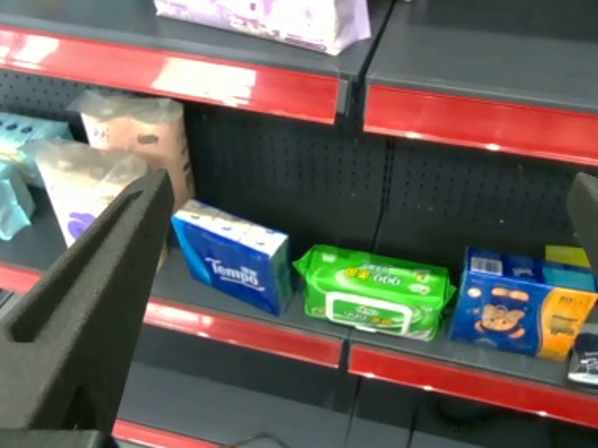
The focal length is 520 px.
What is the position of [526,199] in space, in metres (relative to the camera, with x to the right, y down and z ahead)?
(0.345, -0.037, 0.769)

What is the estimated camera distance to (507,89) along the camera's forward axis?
0.407m

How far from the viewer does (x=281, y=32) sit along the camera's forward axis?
0.459 metres

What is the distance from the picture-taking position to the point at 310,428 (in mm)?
925

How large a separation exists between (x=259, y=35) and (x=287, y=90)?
71 millimetres

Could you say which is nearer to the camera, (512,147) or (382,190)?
(512,147)

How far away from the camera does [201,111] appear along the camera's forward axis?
834 millimetres

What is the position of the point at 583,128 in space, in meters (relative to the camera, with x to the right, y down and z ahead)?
(0.224, -0.075, 0.394)

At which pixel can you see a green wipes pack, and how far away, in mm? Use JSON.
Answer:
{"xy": [374, 291], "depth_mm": 636}

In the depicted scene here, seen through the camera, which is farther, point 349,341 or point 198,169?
point 198,169

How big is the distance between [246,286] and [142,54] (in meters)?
0.326

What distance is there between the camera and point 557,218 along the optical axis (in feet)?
2.544

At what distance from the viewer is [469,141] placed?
41.8cm

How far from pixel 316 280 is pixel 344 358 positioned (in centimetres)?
12.4

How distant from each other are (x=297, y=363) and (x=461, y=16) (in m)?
0.710

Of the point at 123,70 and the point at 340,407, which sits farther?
the point at 340,407

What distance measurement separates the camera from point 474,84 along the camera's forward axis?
41.4 centimetres

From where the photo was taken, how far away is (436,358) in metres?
0.660
